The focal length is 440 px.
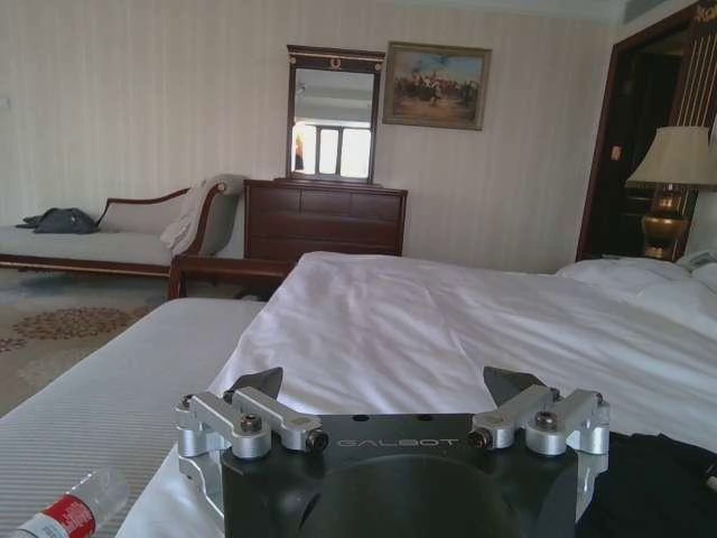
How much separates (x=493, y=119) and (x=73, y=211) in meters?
3.35

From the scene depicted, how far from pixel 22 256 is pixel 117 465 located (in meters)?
2.86

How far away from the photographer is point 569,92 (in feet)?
11.42

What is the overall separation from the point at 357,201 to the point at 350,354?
8.136 feet

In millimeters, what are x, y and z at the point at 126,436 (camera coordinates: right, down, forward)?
(-420, 291, 791)

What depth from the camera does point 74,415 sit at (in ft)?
2.77

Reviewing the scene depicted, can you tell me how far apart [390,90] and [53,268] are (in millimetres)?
2718

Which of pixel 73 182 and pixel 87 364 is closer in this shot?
pixel 87 364

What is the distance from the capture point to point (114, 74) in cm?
334.2

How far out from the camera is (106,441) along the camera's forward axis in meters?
0.78

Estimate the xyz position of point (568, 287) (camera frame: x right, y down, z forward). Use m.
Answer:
(0.721, 0.043, 1.521)

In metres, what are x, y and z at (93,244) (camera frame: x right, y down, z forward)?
(-1.784, -0.203, 2.949)

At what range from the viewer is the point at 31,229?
125.61 inches

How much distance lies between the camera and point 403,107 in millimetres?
3459

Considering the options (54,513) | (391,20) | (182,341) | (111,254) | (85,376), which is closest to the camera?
(54,513)

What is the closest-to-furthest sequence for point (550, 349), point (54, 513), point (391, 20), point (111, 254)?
1. point (54, 513)
2. point (550, 349)
3. point (111, 254)
4. point (391, 20)

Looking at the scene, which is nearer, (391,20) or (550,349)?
(550,349)

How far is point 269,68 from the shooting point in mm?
3378

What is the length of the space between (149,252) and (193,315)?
1735 millimetres

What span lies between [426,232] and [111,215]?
2.52 metres

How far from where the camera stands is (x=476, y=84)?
3.44 meters

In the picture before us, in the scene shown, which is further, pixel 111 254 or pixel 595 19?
pixel 595 19

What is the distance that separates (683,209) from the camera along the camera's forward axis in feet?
8.35
